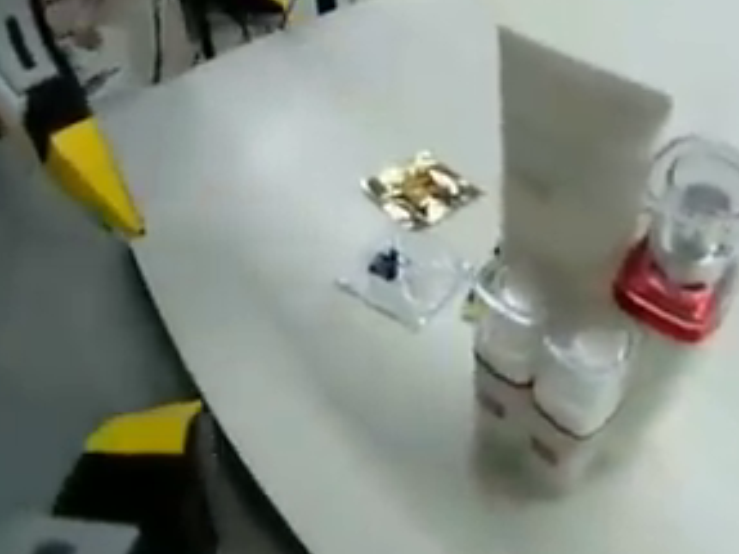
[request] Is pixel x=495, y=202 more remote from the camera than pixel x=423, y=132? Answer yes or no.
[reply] No.
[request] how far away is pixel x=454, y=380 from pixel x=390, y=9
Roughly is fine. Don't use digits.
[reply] Nineteen inches.
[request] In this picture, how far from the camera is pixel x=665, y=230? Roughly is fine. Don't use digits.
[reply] Five inches.
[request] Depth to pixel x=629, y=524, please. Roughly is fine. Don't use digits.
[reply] Nine inches.
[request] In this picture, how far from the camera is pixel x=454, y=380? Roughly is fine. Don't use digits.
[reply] Eleven inches.
